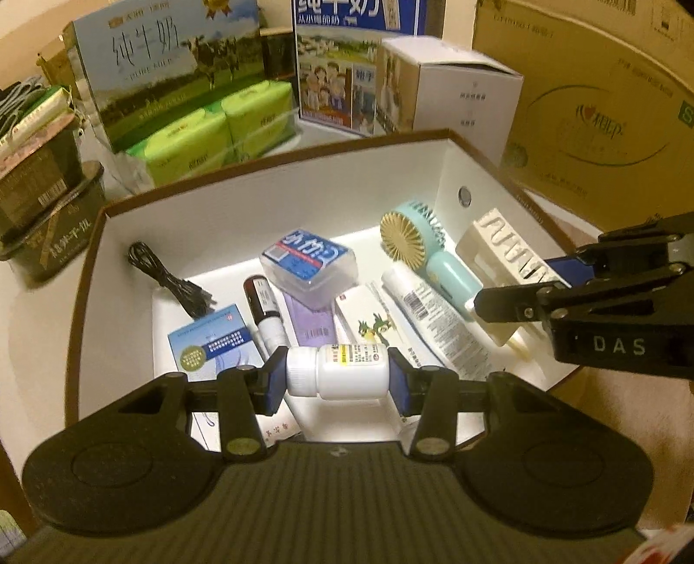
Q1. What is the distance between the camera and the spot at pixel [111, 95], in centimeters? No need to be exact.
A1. Looks like 28 cm.

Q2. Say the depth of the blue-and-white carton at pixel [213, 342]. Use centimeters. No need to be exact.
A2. About 23 cm from the camera.

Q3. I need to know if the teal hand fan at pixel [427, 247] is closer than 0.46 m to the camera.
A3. Yes

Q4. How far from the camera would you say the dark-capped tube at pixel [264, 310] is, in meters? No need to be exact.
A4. Its depth is about 0.27 m.

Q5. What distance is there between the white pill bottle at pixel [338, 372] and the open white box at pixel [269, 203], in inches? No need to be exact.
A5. About 8 in.

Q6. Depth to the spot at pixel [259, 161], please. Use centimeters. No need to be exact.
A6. I'd say 26 cm.

